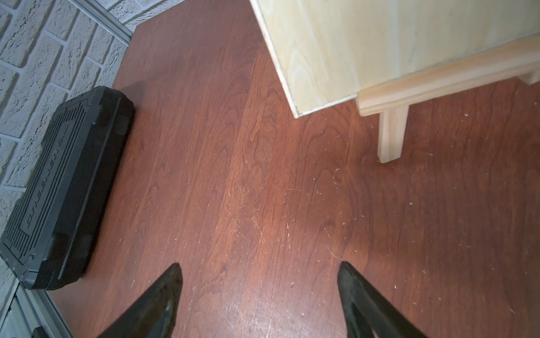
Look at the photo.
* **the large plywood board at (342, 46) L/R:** Right.
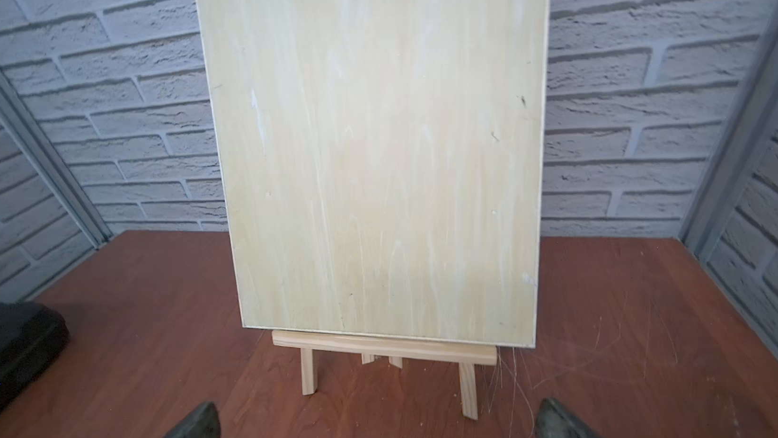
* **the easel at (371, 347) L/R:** Left.
